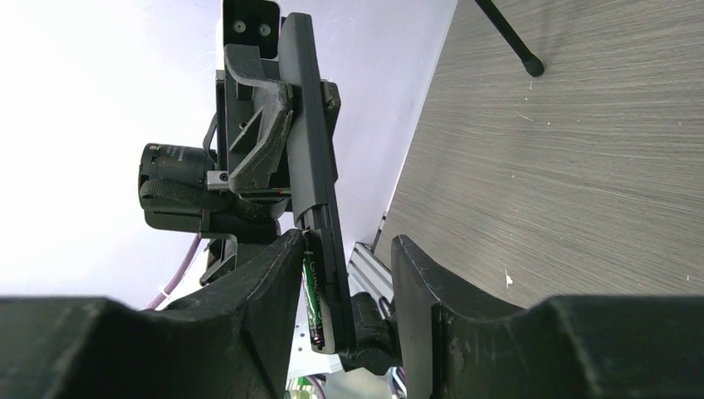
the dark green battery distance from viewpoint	0.142 meters.
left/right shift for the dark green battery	Left by 0.014 meters.
